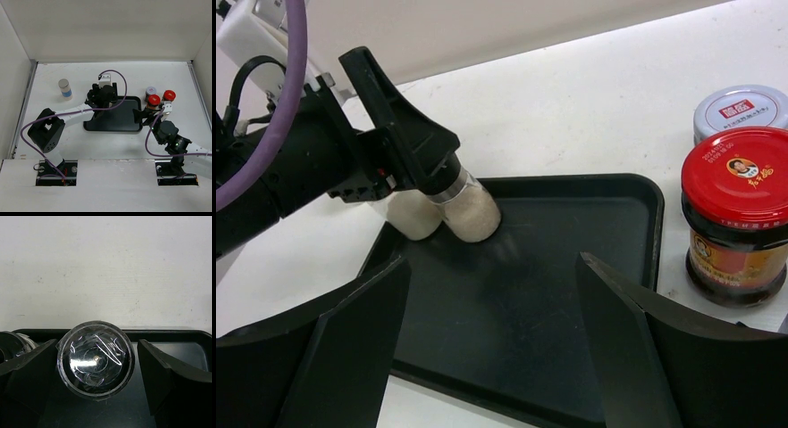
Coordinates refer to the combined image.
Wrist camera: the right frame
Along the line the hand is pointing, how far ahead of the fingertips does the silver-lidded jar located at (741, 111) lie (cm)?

Depth-wise, along the approach, the silver-lidded jar located at (741, 111) lies in front of the fingers by 14.0 centimeters.

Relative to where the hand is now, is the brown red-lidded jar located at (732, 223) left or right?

In the photo, the brown red-lidded jar located at (732, 223) is found to the right of the gripper.

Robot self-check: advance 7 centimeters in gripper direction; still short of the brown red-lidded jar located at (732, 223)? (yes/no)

No.

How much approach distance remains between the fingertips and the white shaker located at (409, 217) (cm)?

Along the tool axis, the white shaker located at (409, 217) sits beyond the tool tip by 19.1 centimeters.

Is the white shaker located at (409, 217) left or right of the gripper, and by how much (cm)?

Taken left-right from the claw, the white shaker located at (409, 217) is located 10.7 centimeters to the left.

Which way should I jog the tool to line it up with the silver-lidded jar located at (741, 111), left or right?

In the photo, the silver-lidded jar located at (741, 111) is found to the right of the gripper.

